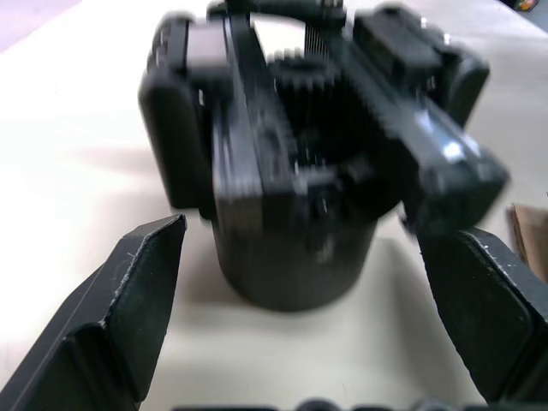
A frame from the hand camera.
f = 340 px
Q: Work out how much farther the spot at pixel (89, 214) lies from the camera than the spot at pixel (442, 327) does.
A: 1.2 inches
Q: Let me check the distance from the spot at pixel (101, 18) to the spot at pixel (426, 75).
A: 12.2 inches
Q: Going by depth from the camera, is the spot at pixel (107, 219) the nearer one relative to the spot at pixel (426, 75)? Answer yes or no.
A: no
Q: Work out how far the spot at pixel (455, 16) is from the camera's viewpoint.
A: 11.3 inches
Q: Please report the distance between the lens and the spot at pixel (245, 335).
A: 3.6 inches
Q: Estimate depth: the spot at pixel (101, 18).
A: 11.2 inches
